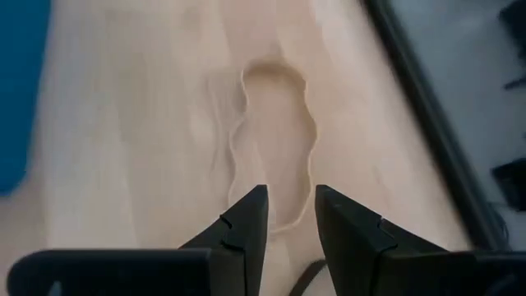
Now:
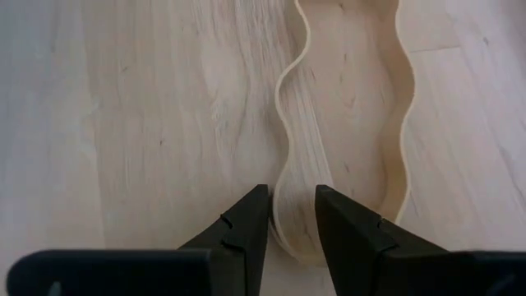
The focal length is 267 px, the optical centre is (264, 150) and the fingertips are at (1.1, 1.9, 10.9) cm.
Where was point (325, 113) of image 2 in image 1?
[263, 151]
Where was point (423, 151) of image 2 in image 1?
[323, 175]
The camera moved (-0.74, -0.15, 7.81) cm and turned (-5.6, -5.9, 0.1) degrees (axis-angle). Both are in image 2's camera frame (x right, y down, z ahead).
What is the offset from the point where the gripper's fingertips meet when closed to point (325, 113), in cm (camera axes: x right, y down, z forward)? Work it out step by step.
Same point in image 1: (263, 151)
Lens distortion: small
Without the rotation = (263, 151) rotated by (5.6, 5.9, -0.1) degrees = (291, 125)
Shift in x = 291 - 325 = -34 px
Pixels from centre = 291 - 264 = 27 px
Depth = (focal length * move right - pixels from centre * move ahead) / shift = (267 * (-0.74) - 27 * 7.81) / (-34) = (-197.58 - 210.87) / (-34) = -408.45 / (-34) = 12.0 cm
Right of the camera = (x - centre x) * depth / focal length = (325 - 264) * 12.0 / 267 = 2.7 cm
Down from the camera = (y - centre y) * depth / focal length = (113 - 150) * 12.0 / 267 = -1.7 cm
From the fingertips = (right, down, depth) - fingertips = (2.7, -1.7, 12.0) - (1.1, 1.9, 10.9) = (1.6, -3.6, 1.1) cm
Between the fingers? no
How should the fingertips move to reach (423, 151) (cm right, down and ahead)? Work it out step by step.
Same point in image 1: (323, 175)
Lens distortion: small
Without the rotation = (323, 175) rotated by (5.6, 5.9, -0.1) degrees = (352, 149)
Shift in x = 352 - 423 = -71 px
Pixels from centre = 352 - 264 = 88 px
Depth = (focal length * move right - pixels from centre * move ahead) / shift = (267 * (-0.74) - 88 * 7.81) / (-71) = (-197.58 - 687.28) / (-71) = -884.86 / (-71) = 12.5 cm
Right of the camera = (x - centre x) * depth / focal length = (423 - 264) * 12.5 / 267 = 7.4 cm
Down from the camera = (y - centre y) * depth / focal length = (151 - 150) * 12.5 / 267 = 0.0 cm
From the fingertips = (right, down, depth) - fingertips = (7.4, 0.0, 12.5) - (1.1, 1.9, 10.9) = (6.3, -1.9, 1.6) cm
Between the fingers? no
